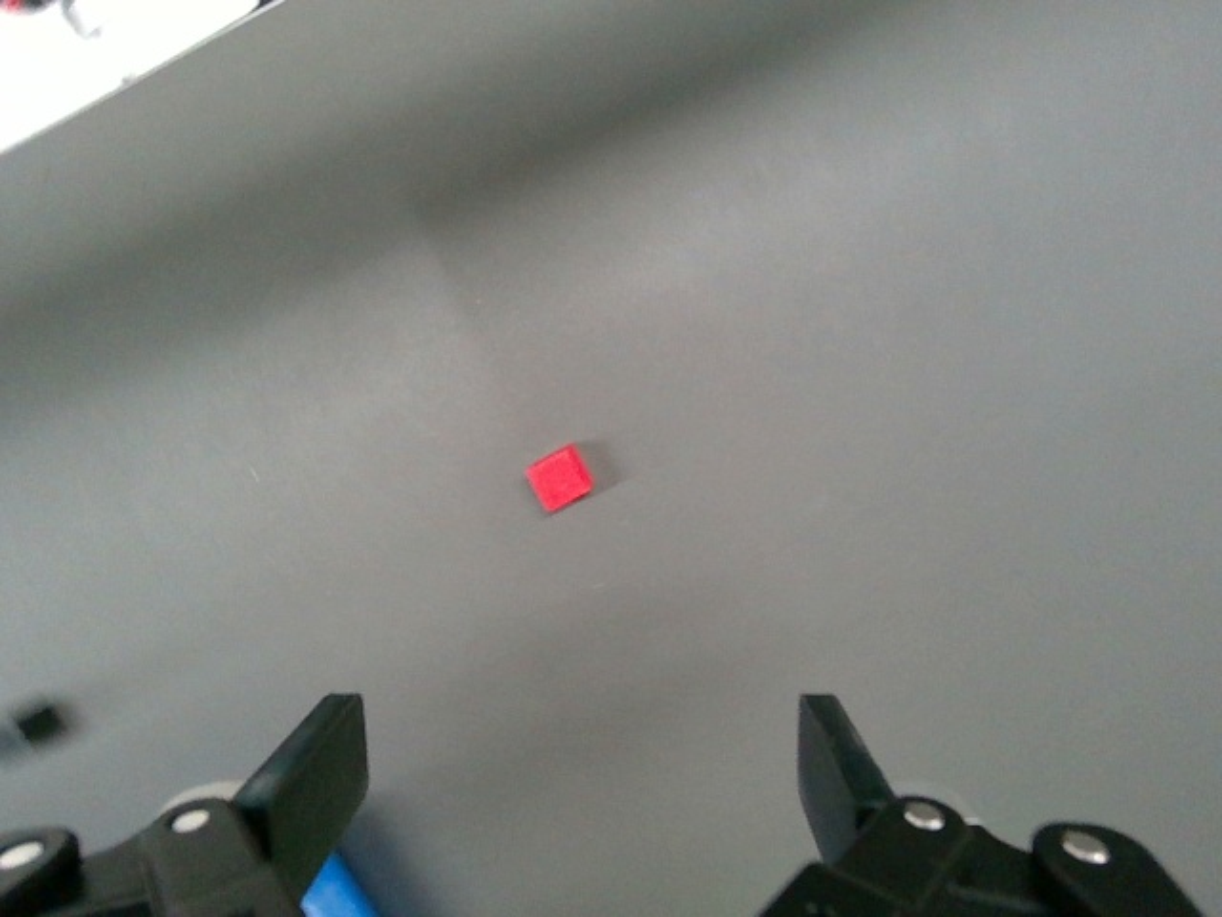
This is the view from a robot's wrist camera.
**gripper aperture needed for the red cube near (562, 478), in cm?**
About 4.6 centimetres.

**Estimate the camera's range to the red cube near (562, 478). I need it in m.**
About 0.583 metres.

